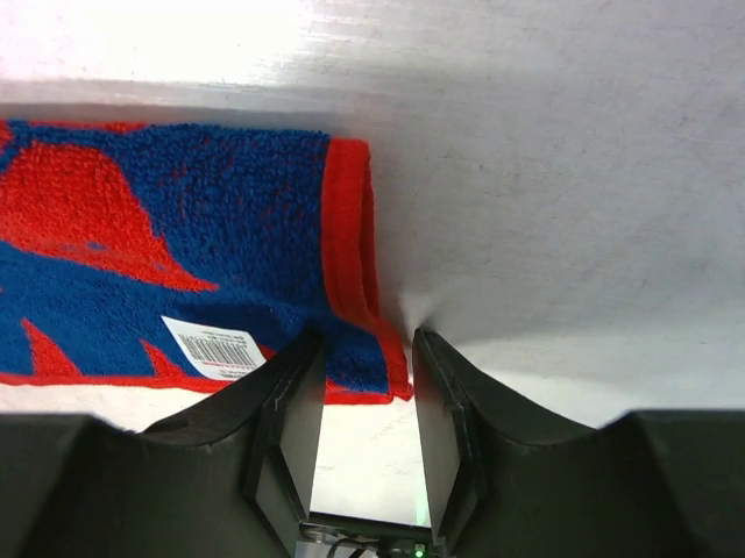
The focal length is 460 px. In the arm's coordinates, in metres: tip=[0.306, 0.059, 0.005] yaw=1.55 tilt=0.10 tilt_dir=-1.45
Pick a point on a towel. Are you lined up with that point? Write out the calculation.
Towel: pixel (228, 229)
Spot straight below the gripper: (361, 335)
Offset right in the picture: about -0.026 m
Offset up in the picture: about 0.057 m
Picture right, in the arm's axes = (cos(yaw), sin(yaw)) = (cos(1.55), sin(1.55)) = (0.021, 1.000)
Picture up, in the arm's axes = (-sin(yaw), cos(yaw)) = (-1.000, 0.021)
Move = offset right * picture right + offset up * picture up = -0.026 * (0.021, 1.000) + 0.057 * (-1.000, 0.021) = (-0.058, -0.025) m
Target = tip + move = (0.306, 0.059) + (-0.058, -0.025) = (0.248, 0.034) m
Distance to move = sqrt((-0.058)^2 + (-0.025)^2) = 0.063 m
Lined up (within 0.02 m)? 0.063 >= 0.02, so no
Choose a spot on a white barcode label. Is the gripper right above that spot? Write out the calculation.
White barcode label: pixel (224, 353)
Spot straight below the gripper: (361, 335)
Offset right in the picture: about -0.042 m
Offset up in the picture: about -0.001 m
Picture right, in the arm's axes = (cos(yaw), sin(yaw)) = (cos(1.55), sin(1.55)) = (0.021, 1.000)
Picture up, in the arm's axes = (-sin(yaw), cos(yaw)) = (-1.000, 0.021)
Move = offset right * picture right + offset up * picture up = -0.042 * (0.021, 1.000) + (-0.001) * (-1.000, 0.021) = (0.000, -0.042) m
Target = tip + move = (0.306, 0.059) + (0.000, -0.042) = (0.306, 0.017) m
Distance to move = sqrt(0.000^2 + (-0.042)^2) = 0.042 m
Lined up (within 0.02 m)? 0.042 >= 0.02, so no
